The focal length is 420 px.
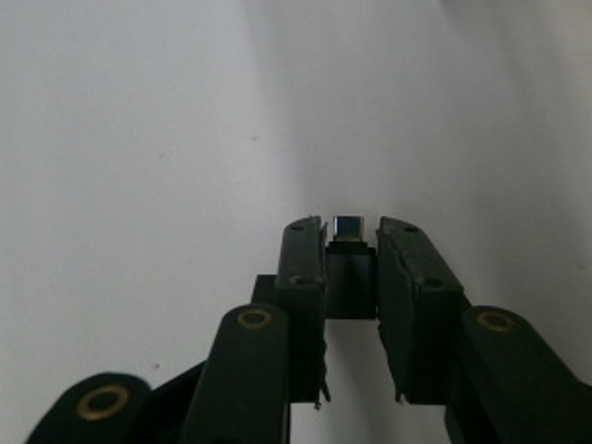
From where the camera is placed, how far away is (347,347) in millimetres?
122

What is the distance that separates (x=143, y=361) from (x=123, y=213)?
0.147 ft

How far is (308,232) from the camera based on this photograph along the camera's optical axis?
9.3cm

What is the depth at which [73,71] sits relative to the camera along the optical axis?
0.464ft

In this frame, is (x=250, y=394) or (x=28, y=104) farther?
(x=28, y=104)

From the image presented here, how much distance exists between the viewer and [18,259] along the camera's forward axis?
0.431ft

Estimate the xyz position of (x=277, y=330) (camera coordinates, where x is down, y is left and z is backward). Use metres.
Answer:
(0.017, 0.003, -0.065)

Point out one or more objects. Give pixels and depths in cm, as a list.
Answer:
- small dark block (349,269): 9.1 cm

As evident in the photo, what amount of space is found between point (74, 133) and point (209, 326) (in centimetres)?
7.6

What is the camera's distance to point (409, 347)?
0.236ft

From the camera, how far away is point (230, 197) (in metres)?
0.131

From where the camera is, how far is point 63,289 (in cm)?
12.9

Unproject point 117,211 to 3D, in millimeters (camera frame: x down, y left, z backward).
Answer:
(-3, 55, -132)

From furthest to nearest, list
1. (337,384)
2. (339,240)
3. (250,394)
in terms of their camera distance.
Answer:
(337,384) > (339,240) > (250,394)

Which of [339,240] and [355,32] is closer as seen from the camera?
[339,240]

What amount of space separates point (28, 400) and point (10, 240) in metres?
0.048

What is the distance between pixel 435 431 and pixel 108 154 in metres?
0.128

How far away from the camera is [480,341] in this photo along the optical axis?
63 mm
